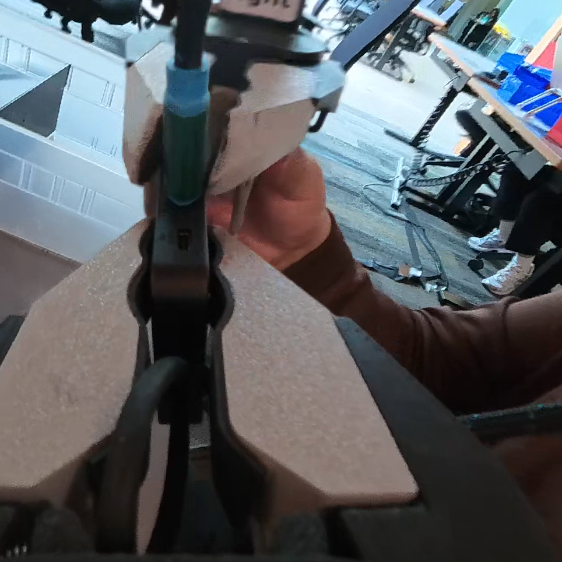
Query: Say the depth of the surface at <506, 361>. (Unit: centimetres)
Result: 42.9
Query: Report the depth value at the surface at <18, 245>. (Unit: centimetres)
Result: 34.2
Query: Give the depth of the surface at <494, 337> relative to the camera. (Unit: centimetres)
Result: 43.7
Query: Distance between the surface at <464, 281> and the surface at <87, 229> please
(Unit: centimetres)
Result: 256.2
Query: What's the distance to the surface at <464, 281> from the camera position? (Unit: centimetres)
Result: 267.6
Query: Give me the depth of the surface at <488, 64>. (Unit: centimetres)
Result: 358.1
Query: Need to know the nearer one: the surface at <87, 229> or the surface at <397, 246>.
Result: surface at <87, 229>
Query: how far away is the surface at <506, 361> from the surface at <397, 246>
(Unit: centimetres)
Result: 223.3
